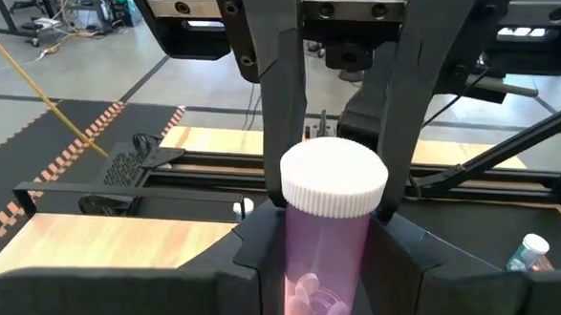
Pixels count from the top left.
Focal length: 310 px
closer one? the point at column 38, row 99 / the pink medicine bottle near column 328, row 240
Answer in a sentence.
The pink medicine bottle near column 328, row 240 is the nearer one.
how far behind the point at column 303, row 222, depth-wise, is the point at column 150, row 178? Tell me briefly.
45.3 centimetres behind.
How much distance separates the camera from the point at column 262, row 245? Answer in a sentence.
I'd say 6.9 centimetres.
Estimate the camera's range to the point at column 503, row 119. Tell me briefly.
Looks like 239.1 centimetres.
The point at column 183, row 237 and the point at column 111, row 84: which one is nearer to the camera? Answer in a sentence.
The point at column 183, row 237 is the nearer one.
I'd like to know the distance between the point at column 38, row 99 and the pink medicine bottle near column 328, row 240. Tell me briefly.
Estimated: 309.7 centimetres.
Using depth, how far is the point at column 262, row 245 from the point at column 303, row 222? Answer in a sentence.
The distance is about 1.6 centimetres.
